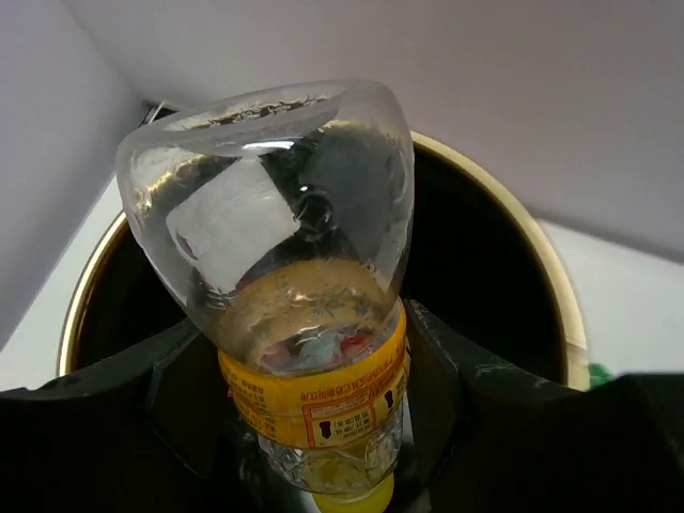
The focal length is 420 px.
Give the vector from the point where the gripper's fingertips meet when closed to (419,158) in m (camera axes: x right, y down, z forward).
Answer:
(0.049, -0.069, 0.064)

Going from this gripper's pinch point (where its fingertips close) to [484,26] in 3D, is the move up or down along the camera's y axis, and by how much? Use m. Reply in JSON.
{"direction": "up", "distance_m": 0.183}

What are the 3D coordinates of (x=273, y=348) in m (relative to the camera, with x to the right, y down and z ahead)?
(-0.014, 0.021, 0.098)

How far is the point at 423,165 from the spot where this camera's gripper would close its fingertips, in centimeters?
10.6

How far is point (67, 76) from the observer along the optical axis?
1.573 ft

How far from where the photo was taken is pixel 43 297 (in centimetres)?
48.5

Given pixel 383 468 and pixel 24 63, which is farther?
pixel 24 63

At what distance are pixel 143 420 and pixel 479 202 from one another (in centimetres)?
17.5

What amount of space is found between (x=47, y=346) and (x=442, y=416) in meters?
0.517

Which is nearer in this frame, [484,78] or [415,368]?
[415,368]

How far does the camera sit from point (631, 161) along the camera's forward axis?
1.154ft

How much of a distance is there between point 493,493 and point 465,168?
0.163 metres

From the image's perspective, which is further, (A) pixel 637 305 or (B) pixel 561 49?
(A) pixel 637 305

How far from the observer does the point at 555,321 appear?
17.3 centimetres

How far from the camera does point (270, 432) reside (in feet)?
0.341

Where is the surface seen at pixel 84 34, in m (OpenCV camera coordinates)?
(-0.290, -0.263, 0.484)

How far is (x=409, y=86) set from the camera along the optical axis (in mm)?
375

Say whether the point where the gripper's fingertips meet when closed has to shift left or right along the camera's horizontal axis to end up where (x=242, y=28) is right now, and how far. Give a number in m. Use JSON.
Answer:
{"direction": "left", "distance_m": 0.081}

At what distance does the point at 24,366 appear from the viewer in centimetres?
45.7

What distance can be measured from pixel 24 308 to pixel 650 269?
2.291 feet

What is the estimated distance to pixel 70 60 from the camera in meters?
0.476

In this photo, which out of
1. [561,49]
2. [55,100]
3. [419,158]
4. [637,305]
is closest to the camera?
[419,158]

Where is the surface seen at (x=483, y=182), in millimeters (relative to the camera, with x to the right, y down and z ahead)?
(70, -37, 196)

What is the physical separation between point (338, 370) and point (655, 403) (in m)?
0.070

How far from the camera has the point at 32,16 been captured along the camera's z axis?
0.426 metres

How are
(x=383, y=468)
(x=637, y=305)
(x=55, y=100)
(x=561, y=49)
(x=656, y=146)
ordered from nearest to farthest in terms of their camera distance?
(x=383, y=468)
(x=561, y=49)
(x=656, y=146)
(x=637, y=305)
(x=55, y=100)
